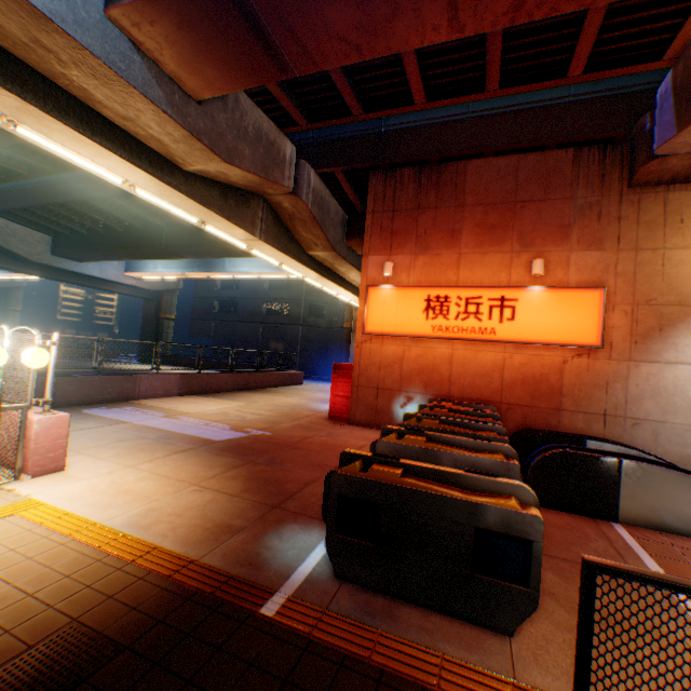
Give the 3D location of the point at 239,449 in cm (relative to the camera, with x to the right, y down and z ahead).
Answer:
(-236, 231, 768)

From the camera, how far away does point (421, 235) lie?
11.4 metres

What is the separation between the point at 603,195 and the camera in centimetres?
962

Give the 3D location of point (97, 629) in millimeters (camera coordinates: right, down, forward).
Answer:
(-1906, 2189, 2658)

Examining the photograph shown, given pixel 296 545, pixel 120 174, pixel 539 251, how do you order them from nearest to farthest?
pixel 296 545, pixel 120 174, pixel 539 251

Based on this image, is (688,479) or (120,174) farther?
(120,174)

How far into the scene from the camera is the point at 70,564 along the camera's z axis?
11.1 feet

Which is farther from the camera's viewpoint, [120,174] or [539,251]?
[539,251]

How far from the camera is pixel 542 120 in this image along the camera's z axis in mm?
10352

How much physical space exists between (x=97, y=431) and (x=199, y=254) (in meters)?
15.0

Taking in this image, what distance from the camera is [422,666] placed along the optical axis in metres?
2.56

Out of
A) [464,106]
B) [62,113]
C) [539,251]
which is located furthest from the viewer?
[464,106]

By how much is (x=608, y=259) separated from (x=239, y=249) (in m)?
16.6

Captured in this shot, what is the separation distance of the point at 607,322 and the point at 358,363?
7.21 meters

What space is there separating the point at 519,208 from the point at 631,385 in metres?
5.79

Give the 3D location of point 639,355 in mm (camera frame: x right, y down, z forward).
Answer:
(7751, 270, 9102)

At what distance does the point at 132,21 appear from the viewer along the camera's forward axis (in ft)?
19.4

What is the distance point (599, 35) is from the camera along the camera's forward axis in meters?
7.20

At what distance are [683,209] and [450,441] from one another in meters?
9.57

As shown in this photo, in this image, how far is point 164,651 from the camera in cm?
252

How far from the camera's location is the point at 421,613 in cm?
313

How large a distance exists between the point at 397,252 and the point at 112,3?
28.0ft
